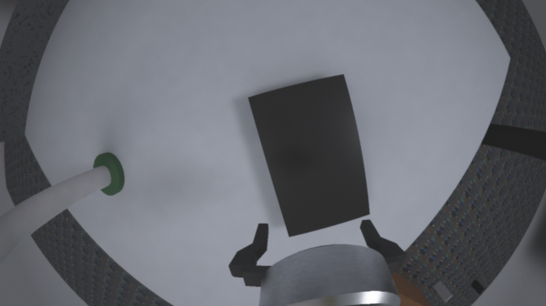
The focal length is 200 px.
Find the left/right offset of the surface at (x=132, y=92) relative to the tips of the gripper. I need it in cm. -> 30.4 centimetres to the left.
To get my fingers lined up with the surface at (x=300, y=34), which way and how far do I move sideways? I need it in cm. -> 0.1 centimetres to the left.
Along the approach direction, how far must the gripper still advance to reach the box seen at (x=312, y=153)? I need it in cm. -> 13.8 centimetres.
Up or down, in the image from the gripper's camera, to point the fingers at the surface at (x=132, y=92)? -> Up.
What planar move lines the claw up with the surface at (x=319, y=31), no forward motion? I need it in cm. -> 3.0 centimetres to the right; 18.2 centimetres up.
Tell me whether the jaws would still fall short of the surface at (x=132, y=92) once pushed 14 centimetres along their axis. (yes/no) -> Yes.
